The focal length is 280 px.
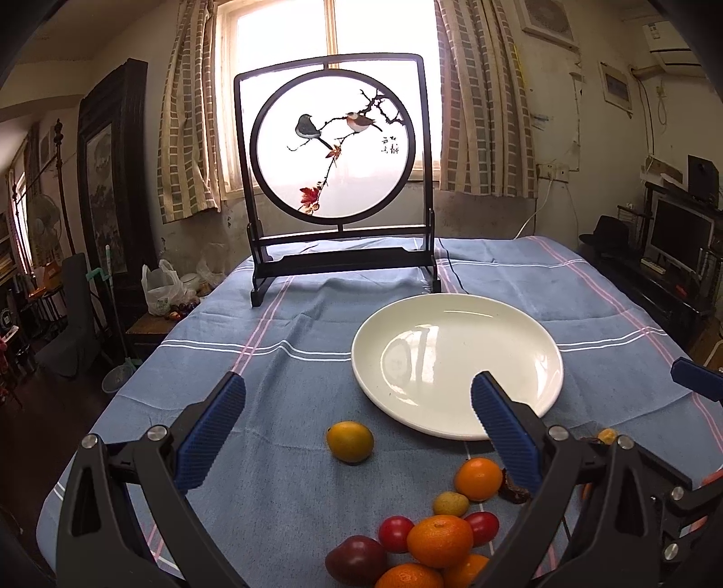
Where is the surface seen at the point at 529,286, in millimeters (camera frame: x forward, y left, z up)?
(483, -347, 24)

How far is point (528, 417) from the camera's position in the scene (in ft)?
0.23

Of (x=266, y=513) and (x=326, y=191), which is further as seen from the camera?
(x=326, y=191)

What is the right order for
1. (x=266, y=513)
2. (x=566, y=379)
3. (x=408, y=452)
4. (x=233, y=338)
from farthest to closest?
(x=233, y=338) > (x=566, y=379) > (x=408, y=452) > (x=266, y=513)

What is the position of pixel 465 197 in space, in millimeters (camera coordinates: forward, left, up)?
(1109, -478, 442)

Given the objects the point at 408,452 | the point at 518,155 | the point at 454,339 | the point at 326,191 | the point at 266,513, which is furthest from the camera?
the point at 518,155

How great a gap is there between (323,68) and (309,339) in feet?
1.54

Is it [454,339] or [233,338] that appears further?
[233,338]

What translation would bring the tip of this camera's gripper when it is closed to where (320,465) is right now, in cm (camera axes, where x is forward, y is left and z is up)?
(8.6, 3.4, -11.6)

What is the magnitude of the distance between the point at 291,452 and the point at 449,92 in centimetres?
116.6

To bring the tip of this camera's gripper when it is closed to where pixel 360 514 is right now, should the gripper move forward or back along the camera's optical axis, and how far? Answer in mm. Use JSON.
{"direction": "forward", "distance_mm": 41}

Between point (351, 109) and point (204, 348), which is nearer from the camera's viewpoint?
point (204, 348)

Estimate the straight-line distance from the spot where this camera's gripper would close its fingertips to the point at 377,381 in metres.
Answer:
0.17

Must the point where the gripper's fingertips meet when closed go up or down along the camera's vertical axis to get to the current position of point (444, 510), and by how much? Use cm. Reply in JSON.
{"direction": "down", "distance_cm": 12.3}

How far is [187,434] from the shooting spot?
63mm

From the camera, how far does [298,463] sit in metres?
0.22

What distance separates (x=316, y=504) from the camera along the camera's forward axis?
181mm

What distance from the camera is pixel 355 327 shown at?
417 millimetres

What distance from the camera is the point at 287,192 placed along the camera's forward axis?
472 mm

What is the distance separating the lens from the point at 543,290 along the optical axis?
462 mm

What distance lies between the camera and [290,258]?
54.4cm

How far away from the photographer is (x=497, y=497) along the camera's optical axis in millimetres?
165

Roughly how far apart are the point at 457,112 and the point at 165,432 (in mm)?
1168

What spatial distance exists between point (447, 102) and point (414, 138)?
63.5cm

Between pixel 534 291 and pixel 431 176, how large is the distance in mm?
296

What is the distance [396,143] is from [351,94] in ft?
0.41

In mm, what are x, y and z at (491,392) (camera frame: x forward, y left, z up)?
(89, -49, -35)
